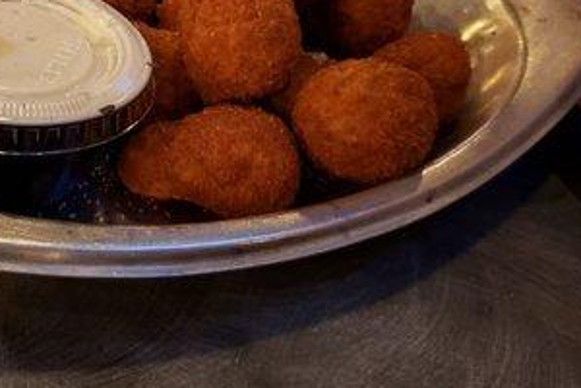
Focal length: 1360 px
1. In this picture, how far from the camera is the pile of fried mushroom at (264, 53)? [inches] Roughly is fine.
13 in
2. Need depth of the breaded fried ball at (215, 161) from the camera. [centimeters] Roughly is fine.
30 cm
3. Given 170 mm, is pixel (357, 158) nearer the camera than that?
nope
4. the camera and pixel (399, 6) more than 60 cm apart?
nope
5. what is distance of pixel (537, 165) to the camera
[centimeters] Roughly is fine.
37 cm
